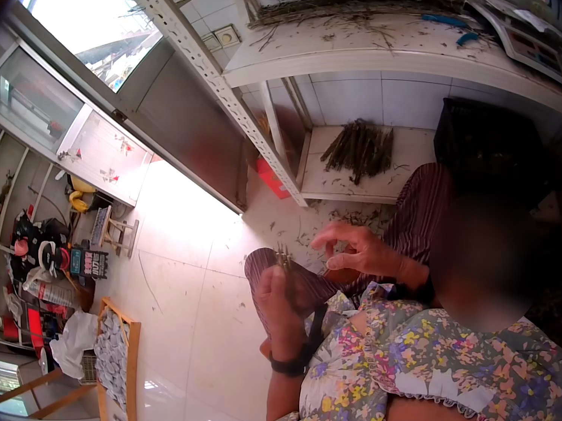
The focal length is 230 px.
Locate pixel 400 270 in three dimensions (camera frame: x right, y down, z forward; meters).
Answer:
(0.178, 0.088, 0.305)

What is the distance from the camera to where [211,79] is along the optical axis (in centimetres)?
49.4

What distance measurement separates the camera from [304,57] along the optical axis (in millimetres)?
398

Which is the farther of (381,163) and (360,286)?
(381,163)

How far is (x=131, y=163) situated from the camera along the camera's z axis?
1868 mm

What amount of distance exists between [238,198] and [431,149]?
3.467ft

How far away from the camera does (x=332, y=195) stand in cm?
101.9

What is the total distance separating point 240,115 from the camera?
0.616 metres

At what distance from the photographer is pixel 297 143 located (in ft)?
3.991

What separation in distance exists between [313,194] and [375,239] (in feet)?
2.428

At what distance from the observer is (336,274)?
609 millimetres

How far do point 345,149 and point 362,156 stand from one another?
0.107 meters

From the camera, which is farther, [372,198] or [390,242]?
[372,198]

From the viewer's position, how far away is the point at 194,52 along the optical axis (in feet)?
1.338

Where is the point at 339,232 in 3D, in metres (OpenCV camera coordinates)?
(0.086, 0.033, 0.334)

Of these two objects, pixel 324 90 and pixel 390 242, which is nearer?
pixel 390 242

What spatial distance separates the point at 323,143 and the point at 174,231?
115.1 cm

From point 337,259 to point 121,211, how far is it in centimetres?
235.2

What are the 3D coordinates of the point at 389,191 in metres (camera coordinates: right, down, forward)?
(0.470, -0.088, 0.932)

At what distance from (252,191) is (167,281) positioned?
0.844 meters

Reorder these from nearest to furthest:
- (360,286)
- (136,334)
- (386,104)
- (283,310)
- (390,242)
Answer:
(283,310)
(360,286)
(390,242)
(386,104)
(136,334)

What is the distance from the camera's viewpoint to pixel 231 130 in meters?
1.356

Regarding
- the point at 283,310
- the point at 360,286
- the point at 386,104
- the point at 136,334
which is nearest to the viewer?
the point at 283,310
